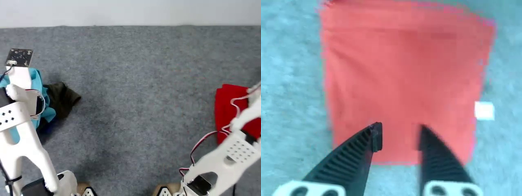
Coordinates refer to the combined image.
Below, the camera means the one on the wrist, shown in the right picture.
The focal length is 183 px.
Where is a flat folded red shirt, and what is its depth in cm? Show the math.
Location: (399, 69)
Edge pixels: (324, 82), (483, 82)
Apparent size = 483 - 324 = 159 px
Actual size ≈ 17.0 cm
Depth = focal length · actual size / apparent size = 183 · 17.0 / 159 = 19.6 cm
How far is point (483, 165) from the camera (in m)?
0.24
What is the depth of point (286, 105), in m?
0.20
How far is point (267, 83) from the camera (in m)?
0.19
